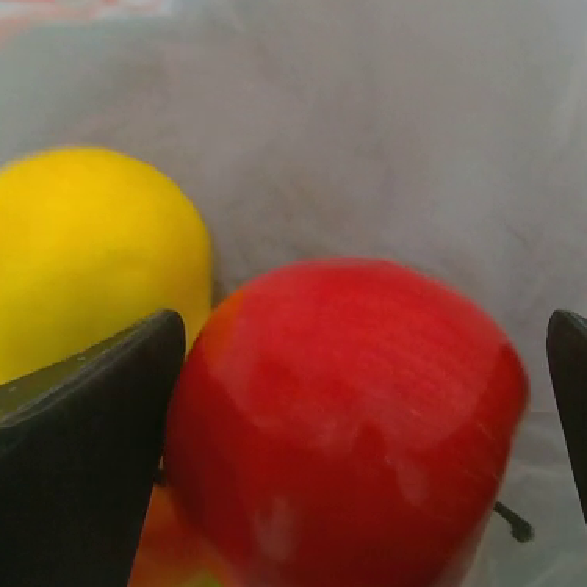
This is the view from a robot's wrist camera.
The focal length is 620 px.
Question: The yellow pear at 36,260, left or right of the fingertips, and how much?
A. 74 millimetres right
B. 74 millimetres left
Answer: B. 74 millimetres left

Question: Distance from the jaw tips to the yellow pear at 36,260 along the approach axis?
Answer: 5 millimetres

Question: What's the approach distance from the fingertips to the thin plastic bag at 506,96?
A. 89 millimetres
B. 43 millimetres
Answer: A. 89 millimetres

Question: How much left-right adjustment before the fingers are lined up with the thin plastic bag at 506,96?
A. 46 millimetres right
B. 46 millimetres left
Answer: A. 46 millimetres right

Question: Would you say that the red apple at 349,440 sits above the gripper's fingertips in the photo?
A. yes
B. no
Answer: B. no

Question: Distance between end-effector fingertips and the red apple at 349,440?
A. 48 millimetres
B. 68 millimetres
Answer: A. 48 millimetres

